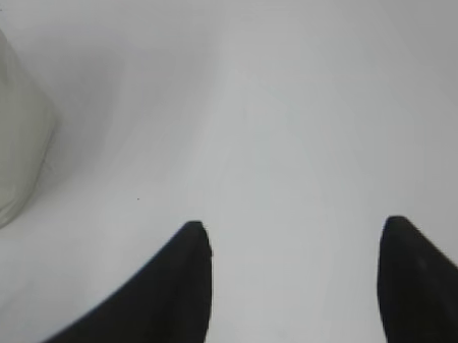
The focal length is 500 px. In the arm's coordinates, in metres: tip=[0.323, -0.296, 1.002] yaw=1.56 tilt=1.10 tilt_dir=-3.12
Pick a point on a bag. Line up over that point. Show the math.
Bag: at (4, 150)
Where the gripper would land: below the image
Error right in the image ≈ -0.213 m
Error up in the image ≈ 0.174 m
Image right, in the arm's axes = (cos(yaw), sin(yaw)) = (cos(1.56), sin(1.56)) = (0.011, 1.000)
Image up, in the arm's axes = (-sin(yaw), cos(yaw)) = (-1.000, 0.011)
Move = error right × image right + error up × image up = -0.213 × (0.011, 1.000) + 0.174 × (-1.000, 0.011) = (-0.176, -0.211) m
Target = tip + move = (0.323, -0.296) + (-0.176, -0.211) = (0.147, -0.507) m
Length of the move = √((-0.176)² + (-0.211)²) = 0.275 m
Lined up already (within 0.02 m)? 0.275 ≥ 0.02, so no
